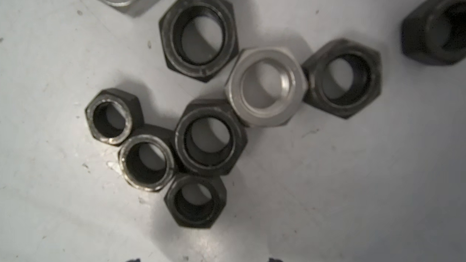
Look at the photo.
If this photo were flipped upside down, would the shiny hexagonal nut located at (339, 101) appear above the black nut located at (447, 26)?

yes

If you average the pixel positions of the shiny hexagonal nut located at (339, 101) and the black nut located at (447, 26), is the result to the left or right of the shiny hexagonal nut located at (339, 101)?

right

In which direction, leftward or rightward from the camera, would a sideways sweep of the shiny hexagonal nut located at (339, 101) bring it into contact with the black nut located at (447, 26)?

rightward

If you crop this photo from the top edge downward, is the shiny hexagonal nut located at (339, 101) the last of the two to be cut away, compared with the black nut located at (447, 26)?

yes

